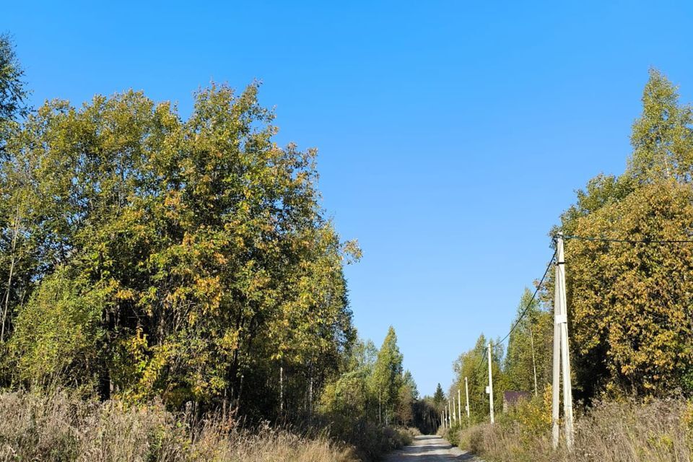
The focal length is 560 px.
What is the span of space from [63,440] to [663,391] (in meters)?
21.2

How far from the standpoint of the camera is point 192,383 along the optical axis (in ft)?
45.5

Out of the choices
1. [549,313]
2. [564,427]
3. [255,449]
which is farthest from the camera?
[549,313]

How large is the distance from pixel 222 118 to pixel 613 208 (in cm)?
1696

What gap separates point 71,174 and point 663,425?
15.2 meters

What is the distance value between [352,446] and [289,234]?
10.0 meters

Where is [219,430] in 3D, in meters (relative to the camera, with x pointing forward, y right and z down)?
(13.20, -3.01, 4.71)

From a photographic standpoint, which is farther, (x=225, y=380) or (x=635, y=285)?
(x=635, y=285)

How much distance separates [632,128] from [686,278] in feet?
46.0

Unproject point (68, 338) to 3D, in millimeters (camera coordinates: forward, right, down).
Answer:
(11641, -5793, 2247)

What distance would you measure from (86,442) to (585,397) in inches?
1102

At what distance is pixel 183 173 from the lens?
14.5 meters

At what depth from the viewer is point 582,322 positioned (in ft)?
75.9

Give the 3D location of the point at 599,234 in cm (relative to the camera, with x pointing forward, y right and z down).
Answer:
(2283, 1033, 16)

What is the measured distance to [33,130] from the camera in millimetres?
16156

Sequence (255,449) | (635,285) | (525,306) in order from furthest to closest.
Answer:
(525,306) > (635,285) > (255,449)

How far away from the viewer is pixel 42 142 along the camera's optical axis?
16.0m

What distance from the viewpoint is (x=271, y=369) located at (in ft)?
73.4

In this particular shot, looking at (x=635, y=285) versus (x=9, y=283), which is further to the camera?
(x=635, y=285)

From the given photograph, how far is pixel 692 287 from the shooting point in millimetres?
20078

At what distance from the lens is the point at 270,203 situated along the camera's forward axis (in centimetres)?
1628

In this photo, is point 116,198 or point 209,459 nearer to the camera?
point 209,459

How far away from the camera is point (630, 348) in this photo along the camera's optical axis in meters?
21.2
